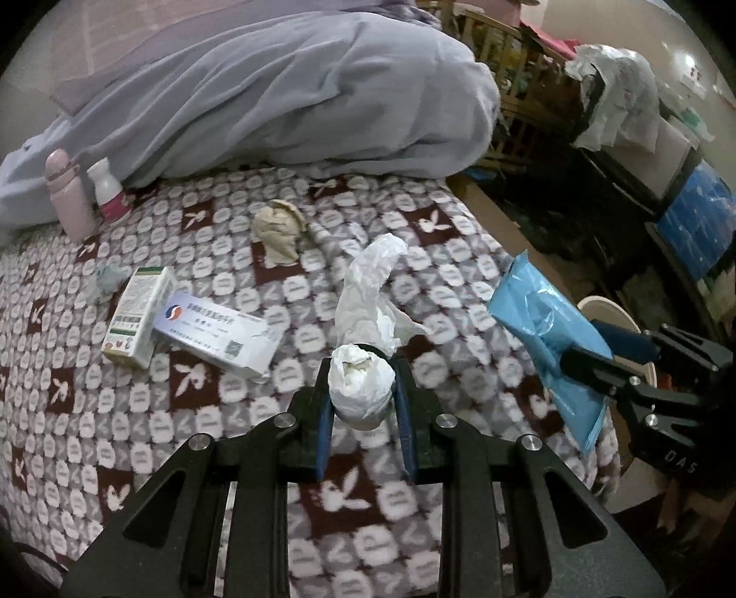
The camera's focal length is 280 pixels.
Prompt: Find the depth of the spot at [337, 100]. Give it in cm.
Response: Seen from the camera, the spot at [337, 100] lies at a depth of 25.0 cm.

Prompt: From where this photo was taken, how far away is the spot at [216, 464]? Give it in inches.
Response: Relative to the camera, the spot at [216, 464] sits at a depth of 2.5 in.

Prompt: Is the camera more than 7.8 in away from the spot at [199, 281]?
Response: Yes

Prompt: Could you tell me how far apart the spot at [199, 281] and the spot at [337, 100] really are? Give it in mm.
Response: A straight line from the spot at [199, 281] to the spot at [337, 100] would be 243 mm long.

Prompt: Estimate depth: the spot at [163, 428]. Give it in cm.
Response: In camera coordinates, the spot at [163, 428] has a depth of 16.9 cm.

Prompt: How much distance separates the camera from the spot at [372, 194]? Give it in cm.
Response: Looking through the camera, the spot at [372, 194] is about 32.3 cm away.

